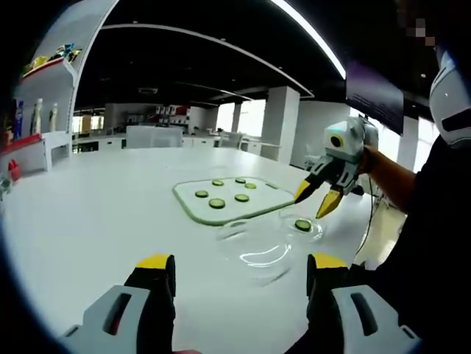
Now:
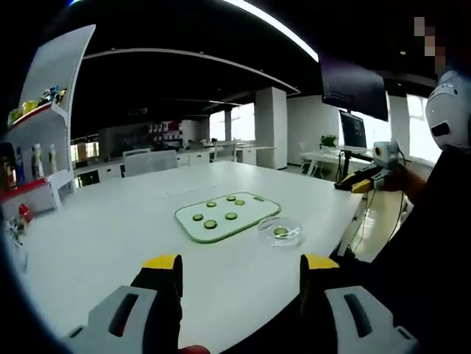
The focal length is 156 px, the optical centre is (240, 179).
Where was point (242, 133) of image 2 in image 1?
[249, 128]
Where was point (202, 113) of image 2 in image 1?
[212, 102]
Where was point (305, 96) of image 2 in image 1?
[318, 101]
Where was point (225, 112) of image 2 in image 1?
[235, 104]
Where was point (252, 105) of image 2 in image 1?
[263, 101]
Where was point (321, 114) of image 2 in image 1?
[331, 121]
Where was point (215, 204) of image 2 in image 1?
[222, 183]
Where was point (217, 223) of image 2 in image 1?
[225, 203]
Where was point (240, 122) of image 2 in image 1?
[248, 117]
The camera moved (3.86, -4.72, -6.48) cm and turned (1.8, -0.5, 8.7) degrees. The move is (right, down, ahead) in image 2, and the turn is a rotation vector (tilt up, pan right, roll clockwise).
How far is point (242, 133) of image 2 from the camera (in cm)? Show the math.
Match in image 1: (249, 128)
Lens distortion: small
With the camera's turn undone = (249, 128) rotated by (-1.8, 0.5, -8.7) degrees = (243, 132)
Parallax in x = 243 − 242 = 1 px, too small to triangulate
Depth ≈ 598.7 cm
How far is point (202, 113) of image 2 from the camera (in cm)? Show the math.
Match in image 1: (212, 102)
Lens distortion: too large to triangulate
Depth ≈ 602.9 cm
